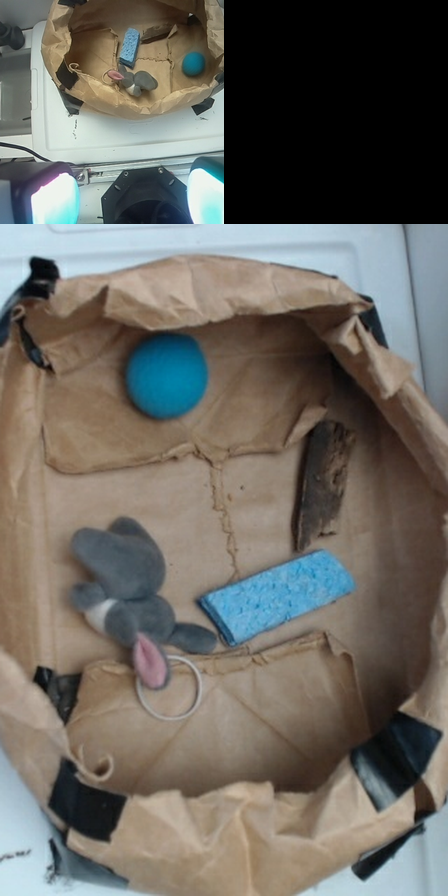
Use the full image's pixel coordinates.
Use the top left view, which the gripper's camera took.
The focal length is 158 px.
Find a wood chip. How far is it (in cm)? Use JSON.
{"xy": [156, 33], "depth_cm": 29.5}
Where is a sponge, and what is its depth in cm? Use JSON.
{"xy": [130, 47], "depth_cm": 28.5}
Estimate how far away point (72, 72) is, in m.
0.188
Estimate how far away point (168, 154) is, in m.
0.283
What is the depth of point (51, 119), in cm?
29.8
